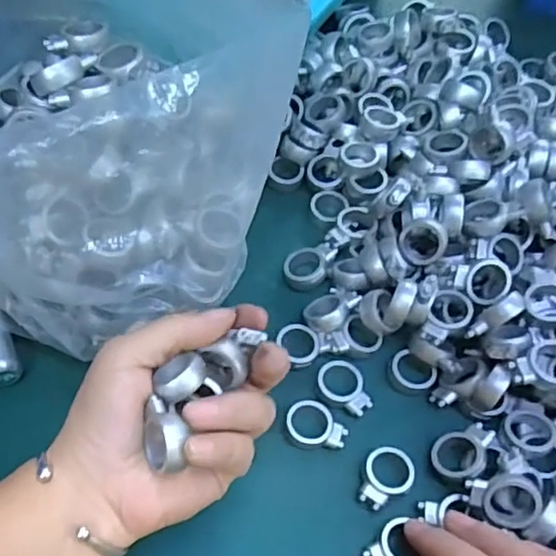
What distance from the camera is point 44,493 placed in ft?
0.740

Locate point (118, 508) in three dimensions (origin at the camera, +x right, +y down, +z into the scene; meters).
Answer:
(-0.066, 0.096, 0.229)

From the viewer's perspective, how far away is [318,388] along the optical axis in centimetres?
34.0

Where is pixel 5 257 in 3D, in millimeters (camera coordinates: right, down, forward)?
(-134, -10, 279)

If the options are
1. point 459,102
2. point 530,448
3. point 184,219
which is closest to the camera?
point 184,219

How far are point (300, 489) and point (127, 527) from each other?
4.21 inches

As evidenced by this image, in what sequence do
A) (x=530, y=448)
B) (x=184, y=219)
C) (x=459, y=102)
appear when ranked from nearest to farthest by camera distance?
(x=184, y=219) → (x=530, y=448) → (x=459, y=102)

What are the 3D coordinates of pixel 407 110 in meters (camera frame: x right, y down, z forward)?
(0.084, -0.110, 0.448)

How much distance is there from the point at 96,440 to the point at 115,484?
0.020 meters

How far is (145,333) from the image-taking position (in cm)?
25.0

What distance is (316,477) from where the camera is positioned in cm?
31.2

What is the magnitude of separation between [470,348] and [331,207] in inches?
5.07

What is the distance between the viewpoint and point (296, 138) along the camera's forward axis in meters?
0.421

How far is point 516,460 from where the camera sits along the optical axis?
312mm

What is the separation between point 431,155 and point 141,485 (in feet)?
0.921

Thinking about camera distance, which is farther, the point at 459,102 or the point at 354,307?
the point at 459,102

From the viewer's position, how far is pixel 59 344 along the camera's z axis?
1.011ft

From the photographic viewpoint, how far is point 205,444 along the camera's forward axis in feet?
0.749

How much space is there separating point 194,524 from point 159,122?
8.11 inches

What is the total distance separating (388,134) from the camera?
0.424 meters

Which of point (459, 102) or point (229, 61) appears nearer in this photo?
point (229, 61)
